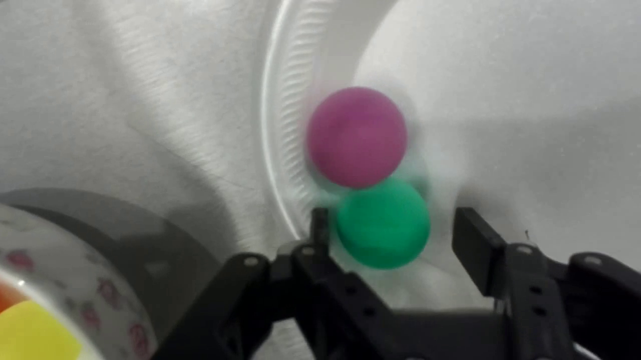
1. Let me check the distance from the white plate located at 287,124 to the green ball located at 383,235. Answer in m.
0.064 meters.
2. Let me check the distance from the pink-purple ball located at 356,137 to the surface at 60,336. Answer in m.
0.162 meters.
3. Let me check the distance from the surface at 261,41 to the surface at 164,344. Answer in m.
0.125 meters.
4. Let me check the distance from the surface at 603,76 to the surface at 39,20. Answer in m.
0.252 meters.
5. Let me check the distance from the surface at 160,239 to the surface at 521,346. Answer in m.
0.173 meters.
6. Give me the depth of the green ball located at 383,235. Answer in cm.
15.1 centimeters.
